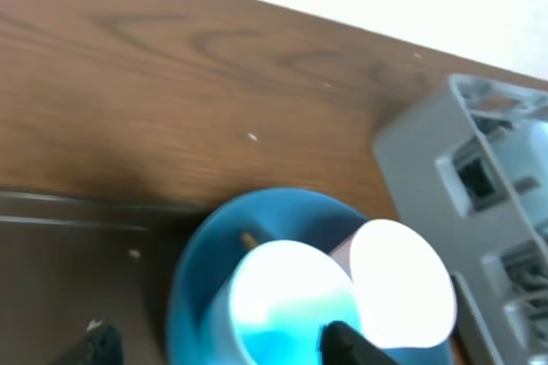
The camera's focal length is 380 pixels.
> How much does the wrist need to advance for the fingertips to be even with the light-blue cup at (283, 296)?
Approx. 11.1 centimetres.
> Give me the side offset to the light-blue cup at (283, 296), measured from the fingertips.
Maybe 4.0 centimetres right.
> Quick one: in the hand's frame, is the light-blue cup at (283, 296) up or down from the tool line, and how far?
Go 7.5 centimetres down.
